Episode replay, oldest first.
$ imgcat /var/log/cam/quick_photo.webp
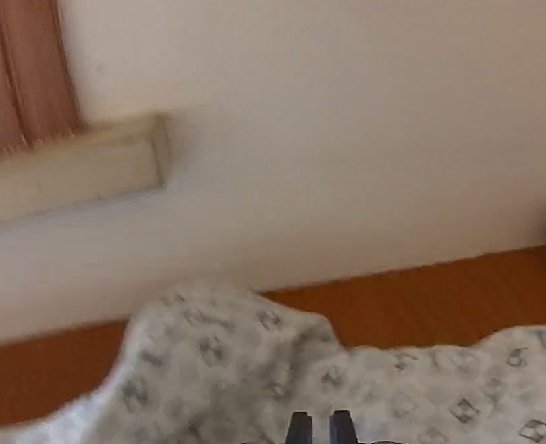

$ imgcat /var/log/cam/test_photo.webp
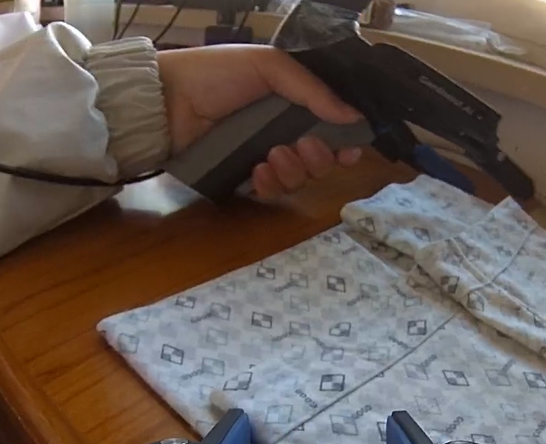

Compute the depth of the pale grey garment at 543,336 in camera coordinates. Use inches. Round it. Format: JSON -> {"estimate_in": 8}
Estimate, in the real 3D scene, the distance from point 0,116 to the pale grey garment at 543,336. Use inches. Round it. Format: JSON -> {"estimate_in": 12}
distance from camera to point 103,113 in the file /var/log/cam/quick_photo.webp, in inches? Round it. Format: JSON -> {"estimate_in": 9}
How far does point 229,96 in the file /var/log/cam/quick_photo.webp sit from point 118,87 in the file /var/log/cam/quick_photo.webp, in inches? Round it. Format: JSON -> {"estimate_in": 2}
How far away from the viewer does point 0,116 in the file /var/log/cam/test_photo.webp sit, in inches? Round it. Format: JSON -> {"estimate_in": 10}
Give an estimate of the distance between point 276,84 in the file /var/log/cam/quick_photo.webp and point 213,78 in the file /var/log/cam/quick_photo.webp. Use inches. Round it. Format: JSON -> {"estimate_in": 1}
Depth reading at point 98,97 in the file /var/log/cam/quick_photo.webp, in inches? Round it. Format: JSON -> {"estimate_in": 9}
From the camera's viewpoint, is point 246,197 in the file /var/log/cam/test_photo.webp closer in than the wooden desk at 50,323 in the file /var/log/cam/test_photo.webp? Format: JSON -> {"estimate": false}
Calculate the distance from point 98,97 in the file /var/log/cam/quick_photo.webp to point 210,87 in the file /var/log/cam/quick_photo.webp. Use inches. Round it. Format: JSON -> {"estimate_in": 2}
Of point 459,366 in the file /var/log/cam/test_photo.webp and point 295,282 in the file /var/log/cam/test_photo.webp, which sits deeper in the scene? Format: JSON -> {"estimate": "point 295,282 in the file /var/log/cam/test_photo.webp"}
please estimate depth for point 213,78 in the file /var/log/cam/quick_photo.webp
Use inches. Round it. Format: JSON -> {"estimate_in": 9}
